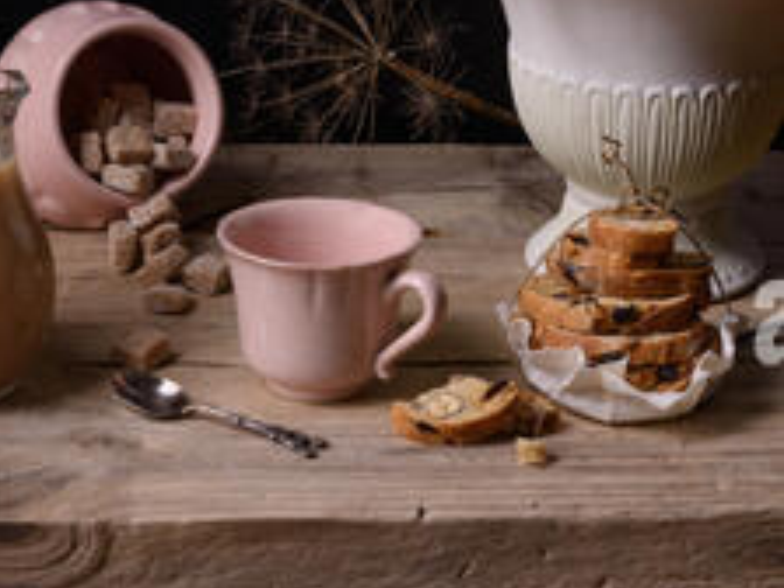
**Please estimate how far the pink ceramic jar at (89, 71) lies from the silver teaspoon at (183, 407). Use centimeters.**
28.6 centimeters

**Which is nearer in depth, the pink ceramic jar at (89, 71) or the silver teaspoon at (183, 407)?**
The silver teaspoon

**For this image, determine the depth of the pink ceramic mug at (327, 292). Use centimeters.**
116.9 centimeters

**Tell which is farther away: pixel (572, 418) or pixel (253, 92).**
Pixel (253, 92)

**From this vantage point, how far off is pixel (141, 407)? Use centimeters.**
118.0 centimeters

